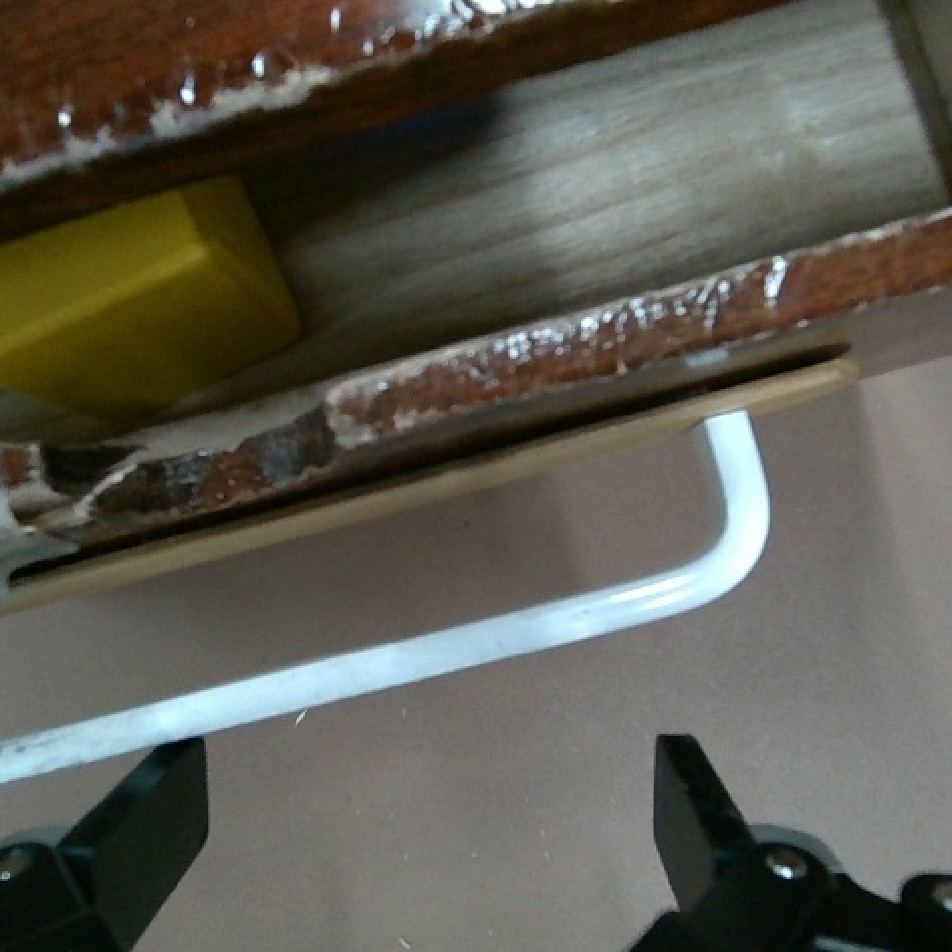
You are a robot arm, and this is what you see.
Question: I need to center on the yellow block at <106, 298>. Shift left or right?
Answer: left

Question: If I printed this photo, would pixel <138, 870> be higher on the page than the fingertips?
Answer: no

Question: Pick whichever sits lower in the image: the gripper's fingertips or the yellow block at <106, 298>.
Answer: the gripper's fingertips

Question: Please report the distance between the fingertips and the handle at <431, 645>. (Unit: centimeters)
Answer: 4.4

